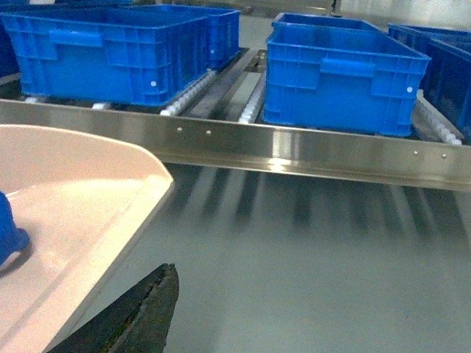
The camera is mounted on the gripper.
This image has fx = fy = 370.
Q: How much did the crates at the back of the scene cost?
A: The photo doesn't show what the crates cost, so I can't tell.
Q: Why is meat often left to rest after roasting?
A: Resting helps the meat keep its juices when it is cut.
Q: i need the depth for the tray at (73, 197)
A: 29.1cm
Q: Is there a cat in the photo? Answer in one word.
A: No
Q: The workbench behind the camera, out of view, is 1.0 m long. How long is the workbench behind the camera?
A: The workbench is 1.0 m long.
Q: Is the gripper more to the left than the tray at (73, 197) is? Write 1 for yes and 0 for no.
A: 0
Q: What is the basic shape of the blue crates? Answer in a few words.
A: Rectangular, like open boxes.
